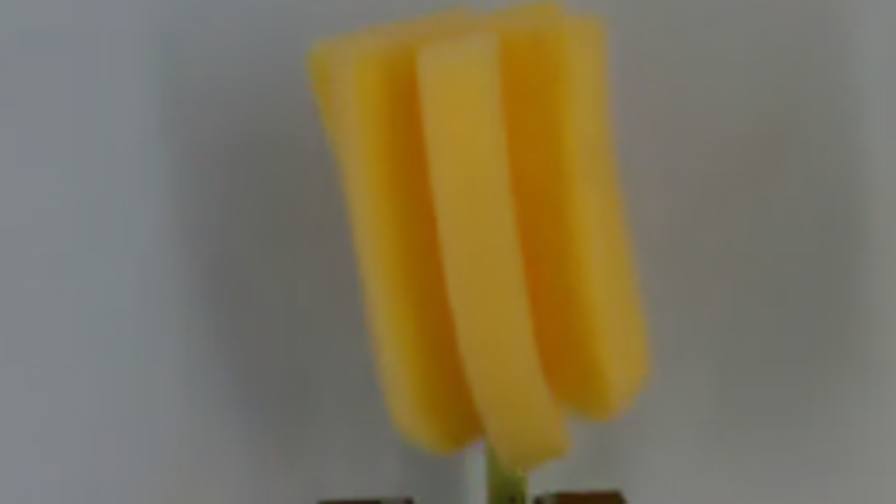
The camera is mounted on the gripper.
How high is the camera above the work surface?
29.5 cm
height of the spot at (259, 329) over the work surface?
0.0 cm
